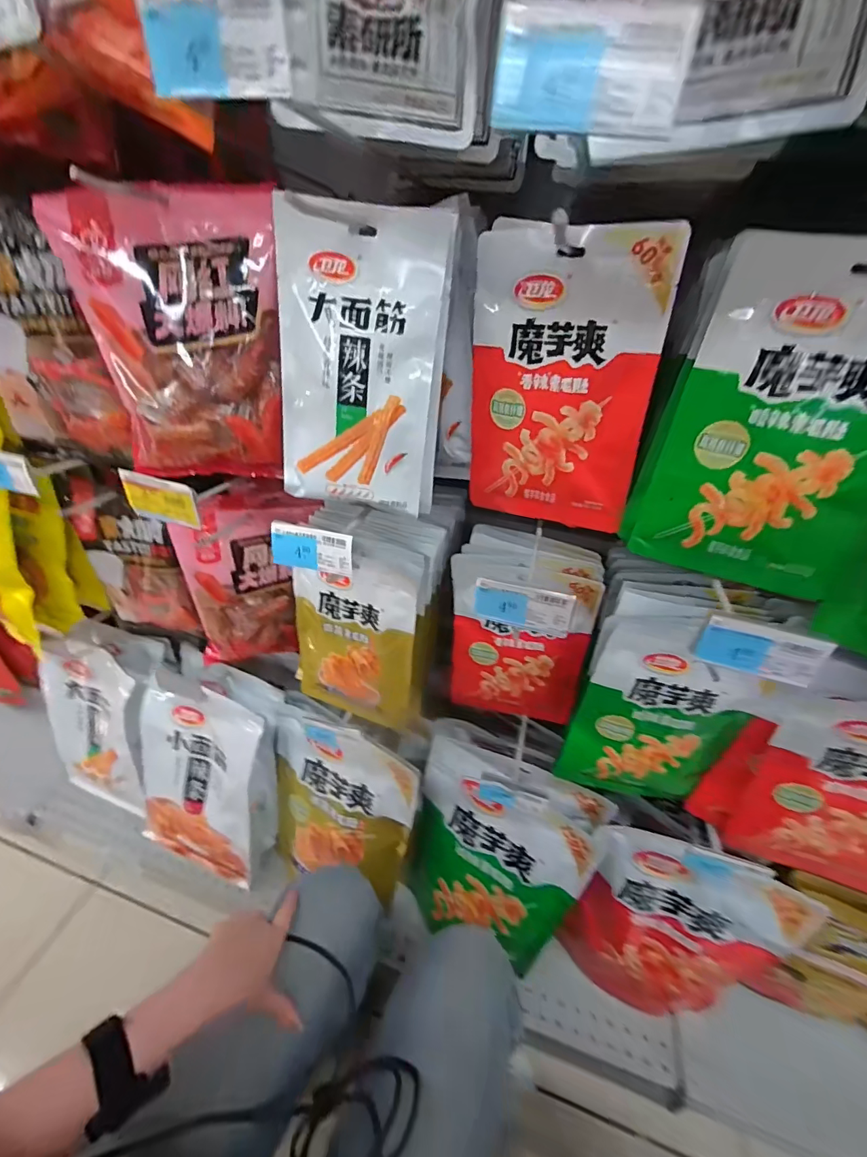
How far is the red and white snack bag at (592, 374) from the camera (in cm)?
42.5
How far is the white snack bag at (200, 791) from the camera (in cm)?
75.2
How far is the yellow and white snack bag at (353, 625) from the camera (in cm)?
56.7
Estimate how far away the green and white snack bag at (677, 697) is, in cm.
47.8
